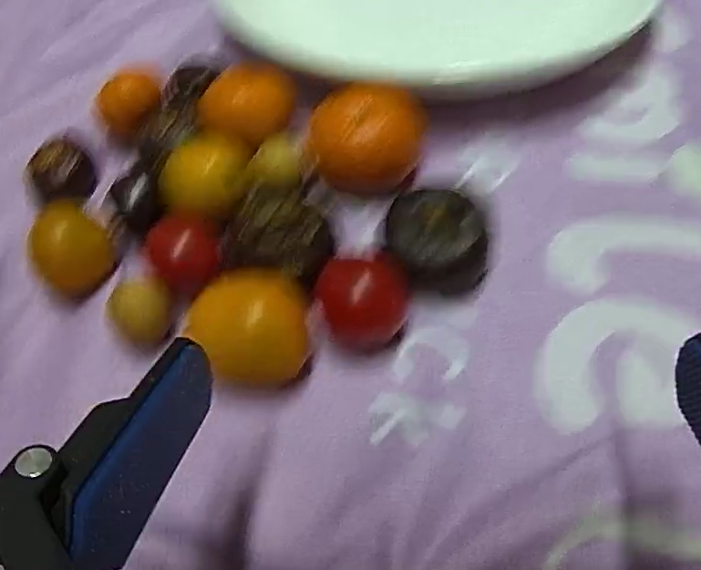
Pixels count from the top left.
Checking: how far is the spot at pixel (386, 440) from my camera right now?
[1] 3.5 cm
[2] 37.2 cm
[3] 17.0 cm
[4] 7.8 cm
[3] 17.0 cm
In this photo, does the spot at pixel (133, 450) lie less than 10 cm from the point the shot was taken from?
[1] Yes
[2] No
[1] Yes
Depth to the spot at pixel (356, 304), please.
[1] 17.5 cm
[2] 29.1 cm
[1] 17.5 cm
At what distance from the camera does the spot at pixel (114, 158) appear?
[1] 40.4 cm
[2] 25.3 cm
[2] 25.3 cm
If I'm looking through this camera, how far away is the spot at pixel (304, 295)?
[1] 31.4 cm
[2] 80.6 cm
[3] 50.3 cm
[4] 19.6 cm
[4] 19.6 cm
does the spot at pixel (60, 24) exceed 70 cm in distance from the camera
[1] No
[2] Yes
[1] No
